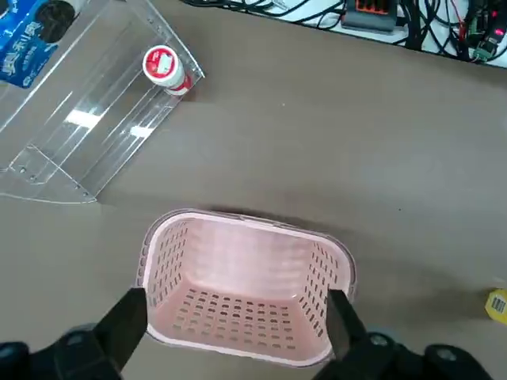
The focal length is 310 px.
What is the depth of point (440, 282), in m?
0.61
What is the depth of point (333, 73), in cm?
57.3
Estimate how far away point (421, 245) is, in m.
0.60
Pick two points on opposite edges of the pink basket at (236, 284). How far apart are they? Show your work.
Actual size ≈ 20.1 cm
Opposite edges: (233, 353), (256, 219)
Size in pixels = sqrt((256 - 233)^2 + (353 - 219)^2) = 136 px
